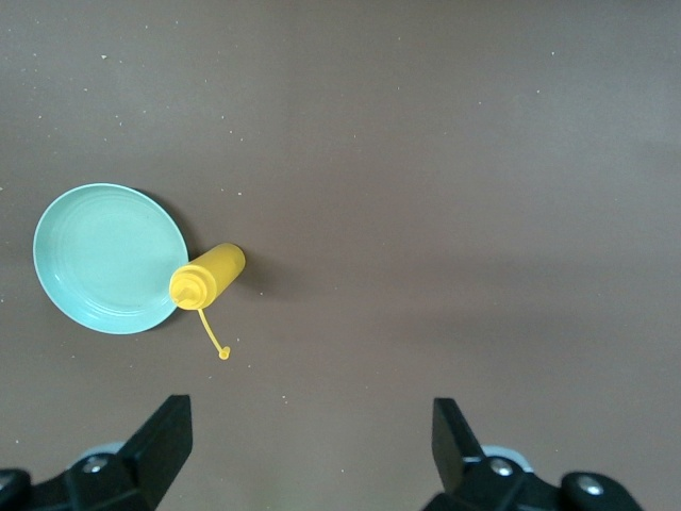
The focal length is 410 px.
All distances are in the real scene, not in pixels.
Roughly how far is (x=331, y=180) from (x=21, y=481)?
457 mm

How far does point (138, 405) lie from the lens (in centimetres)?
59.7

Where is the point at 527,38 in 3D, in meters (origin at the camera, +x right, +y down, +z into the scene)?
(0.222, -0.264, 0.492)

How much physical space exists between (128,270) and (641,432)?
77.5cm

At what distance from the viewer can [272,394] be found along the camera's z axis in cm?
59.3

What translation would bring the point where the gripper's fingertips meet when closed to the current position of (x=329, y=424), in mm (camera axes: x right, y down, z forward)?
(-10, 186, 440)

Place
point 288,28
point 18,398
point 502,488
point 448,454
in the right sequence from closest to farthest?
point 502,488 → point 448,454 → point 288,28 → point 18,398

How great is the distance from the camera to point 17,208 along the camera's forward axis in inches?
21.01

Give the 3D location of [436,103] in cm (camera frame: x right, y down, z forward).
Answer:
(11.6, -19.0, 50.8)

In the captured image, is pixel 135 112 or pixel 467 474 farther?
pixel 135 112

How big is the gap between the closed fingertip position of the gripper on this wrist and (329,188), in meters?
0.394

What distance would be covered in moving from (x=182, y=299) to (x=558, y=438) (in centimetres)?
57.1

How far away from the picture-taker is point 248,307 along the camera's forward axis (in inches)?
22.18

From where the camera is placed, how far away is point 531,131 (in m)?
0.516

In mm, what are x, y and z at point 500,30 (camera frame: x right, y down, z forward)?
(189, -273, 490)

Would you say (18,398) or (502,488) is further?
(18,398)

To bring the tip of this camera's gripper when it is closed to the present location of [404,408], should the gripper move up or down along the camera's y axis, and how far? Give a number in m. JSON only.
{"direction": "down", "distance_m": 0.160}

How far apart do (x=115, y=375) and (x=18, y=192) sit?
0.277 metres

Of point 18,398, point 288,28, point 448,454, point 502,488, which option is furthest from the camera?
point 18,398

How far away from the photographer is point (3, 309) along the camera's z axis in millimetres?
564

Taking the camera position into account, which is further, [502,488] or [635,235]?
[635,235]

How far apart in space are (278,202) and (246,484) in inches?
17.14

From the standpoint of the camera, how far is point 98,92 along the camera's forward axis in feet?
1.648

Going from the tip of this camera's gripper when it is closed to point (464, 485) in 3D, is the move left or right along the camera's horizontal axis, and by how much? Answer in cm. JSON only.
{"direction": "right", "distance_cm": 4.0}

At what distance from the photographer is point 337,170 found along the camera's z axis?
20.65 inches

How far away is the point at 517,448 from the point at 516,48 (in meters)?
0.557

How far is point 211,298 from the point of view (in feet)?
1.363
